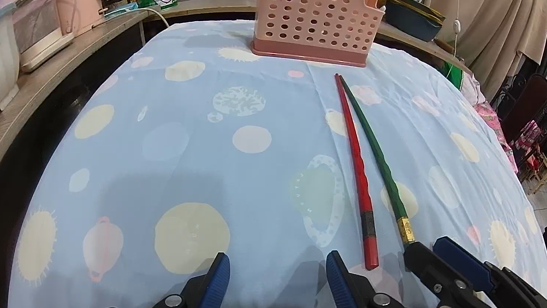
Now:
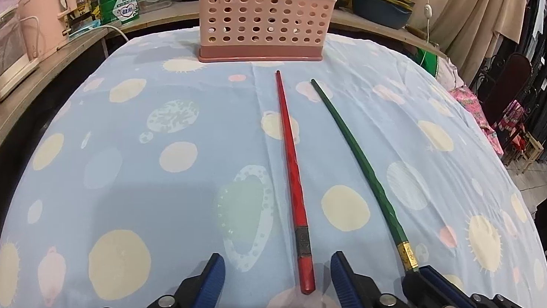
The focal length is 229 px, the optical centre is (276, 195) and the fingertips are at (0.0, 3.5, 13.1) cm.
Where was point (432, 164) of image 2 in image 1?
[463, 172]
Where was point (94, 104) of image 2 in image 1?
[147, 81]
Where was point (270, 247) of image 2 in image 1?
[343, 227]
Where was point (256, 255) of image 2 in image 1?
[332, 233]
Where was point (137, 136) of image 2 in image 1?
[204, 115]
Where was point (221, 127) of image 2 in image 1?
[290, 118]
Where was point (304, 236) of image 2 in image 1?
[370, 220]
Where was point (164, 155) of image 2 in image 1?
[237, 136]
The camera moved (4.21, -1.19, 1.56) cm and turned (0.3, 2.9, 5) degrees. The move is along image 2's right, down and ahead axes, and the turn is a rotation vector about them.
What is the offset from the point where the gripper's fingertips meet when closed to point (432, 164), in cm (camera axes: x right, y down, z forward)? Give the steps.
Match in image 1: (463, 172)
Lens distortion: too large to triangulate
Depth by eye: about 19.1 cm
Right of the camera: about 15.8 cm
Down from the camera: about -3.2 cm
From the fingertips = (right, down, depth) - fingertips = (15.8, -3.2, 19.1) - (0.0, 3.5, 13.1) = (15.8, -6.7, 6.0) cm
Between the fingers? no
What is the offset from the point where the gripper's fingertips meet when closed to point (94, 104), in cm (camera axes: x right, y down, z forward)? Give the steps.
Match in image 1: (147, 81)
Lens distortion: too large to triangulate
Depth by eye: about 19.0 cm
Right of the camera: about -21.6 cm
Down from the camera: about -10.8 cm
From the fingertips = (right, down, depth) - fingertips = (-21.6, -10.8, 19.0) - (0.0, 3.5, 13.1) = (-21.6, -14.3, 5.9) cm
Between the fingers? no
